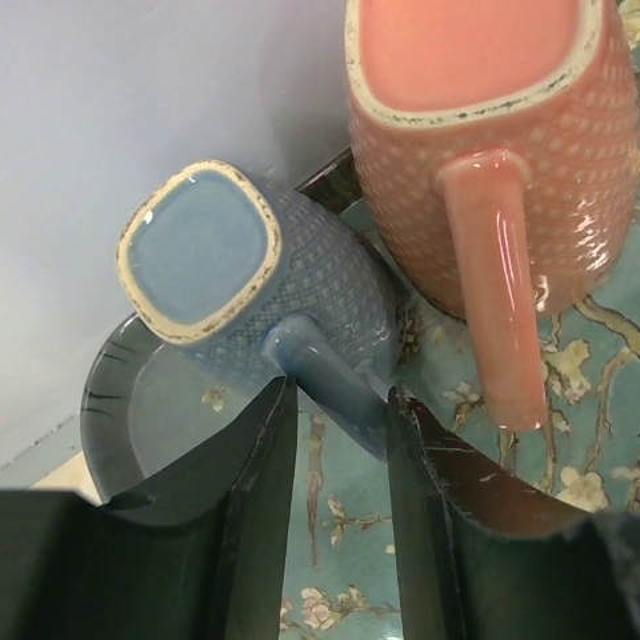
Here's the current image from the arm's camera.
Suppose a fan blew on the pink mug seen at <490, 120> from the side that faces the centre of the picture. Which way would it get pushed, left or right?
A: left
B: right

B: right

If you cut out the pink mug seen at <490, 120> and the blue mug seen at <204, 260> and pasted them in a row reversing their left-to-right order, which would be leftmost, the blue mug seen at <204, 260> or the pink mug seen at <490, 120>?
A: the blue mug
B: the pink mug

B: the pink mug

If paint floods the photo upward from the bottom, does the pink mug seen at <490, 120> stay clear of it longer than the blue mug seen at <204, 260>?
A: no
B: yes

B: yes

